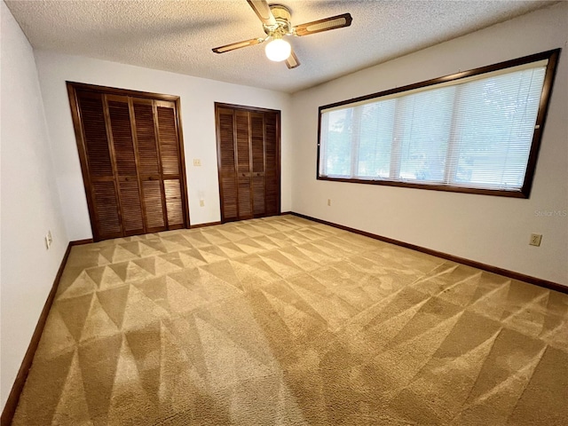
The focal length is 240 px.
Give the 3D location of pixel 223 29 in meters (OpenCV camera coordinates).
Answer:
(-0.59, -1.77, 2.27)

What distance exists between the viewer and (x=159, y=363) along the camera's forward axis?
1.33 meters

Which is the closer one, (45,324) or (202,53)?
(45,324)

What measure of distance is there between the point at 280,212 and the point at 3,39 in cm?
404

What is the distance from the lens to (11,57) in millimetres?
1880

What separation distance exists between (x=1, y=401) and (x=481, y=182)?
371 cm

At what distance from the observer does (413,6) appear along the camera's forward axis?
6.30 ft

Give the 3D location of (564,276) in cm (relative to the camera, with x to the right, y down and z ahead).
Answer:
(243, 55, 204)

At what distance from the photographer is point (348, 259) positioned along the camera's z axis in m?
2.72

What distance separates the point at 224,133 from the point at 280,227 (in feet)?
6.19

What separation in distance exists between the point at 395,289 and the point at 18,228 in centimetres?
280

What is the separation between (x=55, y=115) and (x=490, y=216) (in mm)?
5069

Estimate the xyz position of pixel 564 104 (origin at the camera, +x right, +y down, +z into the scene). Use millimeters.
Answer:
(2294, -888, 1920)

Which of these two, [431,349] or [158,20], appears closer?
[431,349]

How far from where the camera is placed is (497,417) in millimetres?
1062

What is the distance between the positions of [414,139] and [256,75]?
242cm

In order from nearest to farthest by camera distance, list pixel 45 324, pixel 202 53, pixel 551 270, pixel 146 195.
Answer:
pixel 45 324
pixel 551 270
pixel 202 53
pixel 146 195

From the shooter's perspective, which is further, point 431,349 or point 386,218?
point 386,218

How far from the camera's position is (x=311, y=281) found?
2.23 metres

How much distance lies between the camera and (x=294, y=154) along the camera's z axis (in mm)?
4773

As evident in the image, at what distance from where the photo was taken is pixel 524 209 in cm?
217

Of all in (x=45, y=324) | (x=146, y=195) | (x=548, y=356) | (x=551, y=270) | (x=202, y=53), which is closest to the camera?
(x=548, y=356)

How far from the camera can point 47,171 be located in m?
2.54
